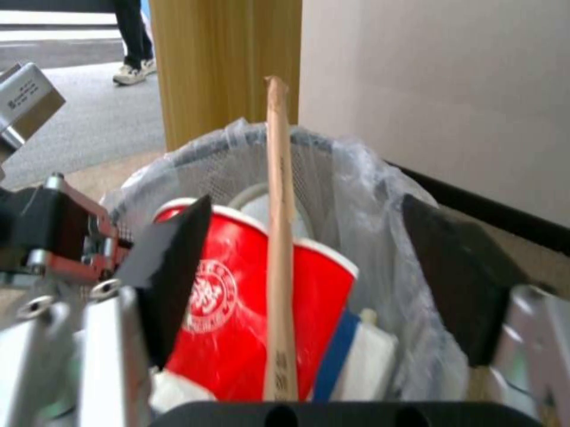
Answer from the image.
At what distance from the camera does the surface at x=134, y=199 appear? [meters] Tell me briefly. Looking through the camera, the surface at x=134, y=199 is about 0.235 meters away.
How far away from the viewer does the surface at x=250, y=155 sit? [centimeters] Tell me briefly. The surface at x=250, y=155 appears at a camera distance of 26.8 centimeters.
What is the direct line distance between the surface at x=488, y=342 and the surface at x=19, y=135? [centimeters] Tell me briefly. The real-world distance between the surface at x=488, y=342 and the surface at x=19, y=135 is approximately 23.7 centimeters.
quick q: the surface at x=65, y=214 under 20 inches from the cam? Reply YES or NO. YES
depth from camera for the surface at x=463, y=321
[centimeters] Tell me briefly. Measured from the camera, the surface at x=463, y=321 is 9.3 centimeters away.
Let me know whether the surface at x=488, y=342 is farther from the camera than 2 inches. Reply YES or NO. YES
